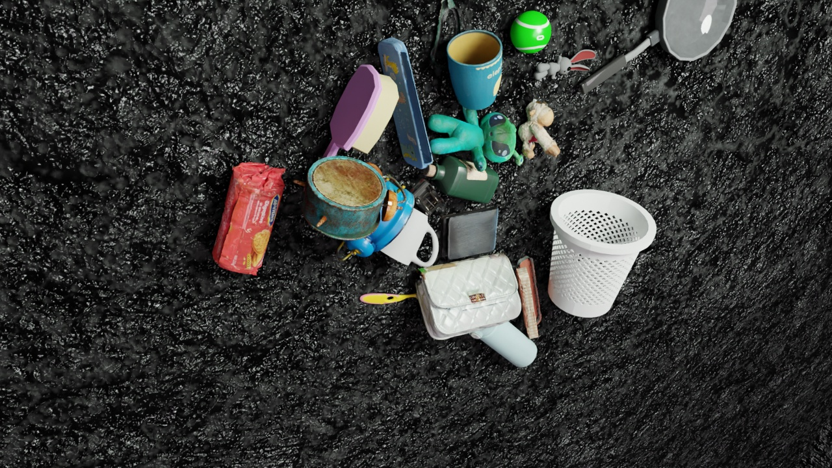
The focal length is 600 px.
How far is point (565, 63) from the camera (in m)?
1.029
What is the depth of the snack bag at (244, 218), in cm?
89.4
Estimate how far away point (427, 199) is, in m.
1.010
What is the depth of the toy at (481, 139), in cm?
101.2
